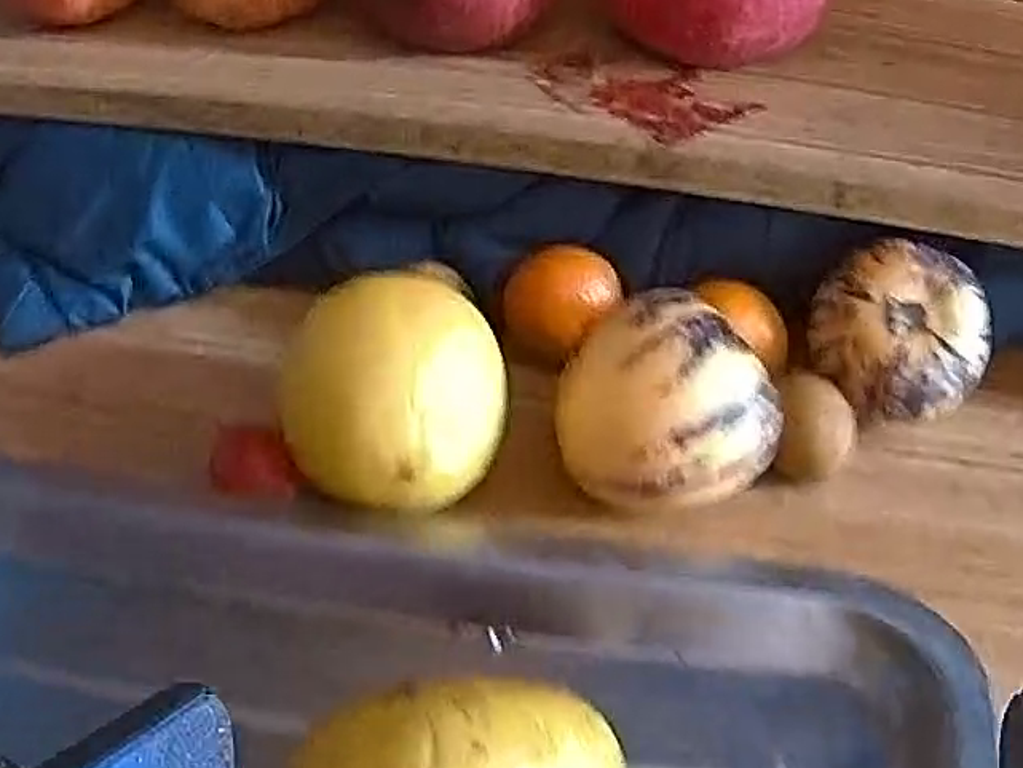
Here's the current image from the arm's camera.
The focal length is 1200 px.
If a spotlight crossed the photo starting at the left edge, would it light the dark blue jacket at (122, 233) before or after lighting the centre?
before
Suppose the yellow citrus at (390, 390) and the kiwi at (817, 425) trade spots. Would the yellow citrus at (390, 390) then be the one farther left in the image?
no
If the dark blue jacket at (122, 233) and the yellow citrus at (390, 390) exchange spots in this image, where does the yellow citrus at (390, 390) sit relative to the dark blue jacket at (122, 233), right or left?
left
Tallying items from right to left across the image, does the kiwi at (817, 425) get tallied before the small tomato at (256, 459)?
yes
